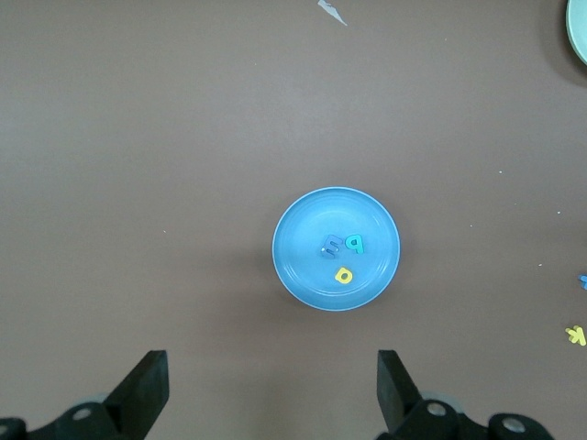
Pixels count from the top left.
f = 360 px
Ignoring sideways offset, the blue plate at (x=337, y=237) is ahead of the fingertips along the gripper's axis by 15.9 inches.
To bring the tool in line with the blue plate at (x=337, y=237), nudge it right.
